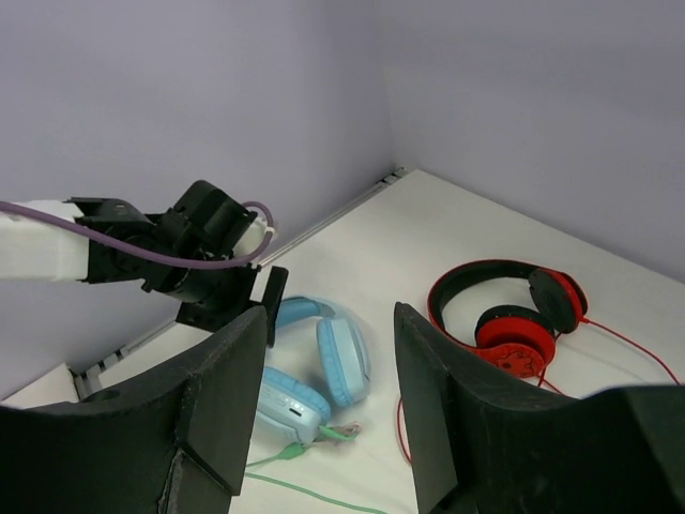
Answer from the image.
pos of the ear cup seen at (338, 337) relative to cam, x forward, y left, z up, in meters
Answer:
[0.496, 0.007, -0.091]
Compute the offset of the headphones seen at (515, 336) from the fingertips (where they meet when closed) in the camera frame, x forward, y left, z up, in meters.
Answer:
[0.318, -0.195, -0.066]
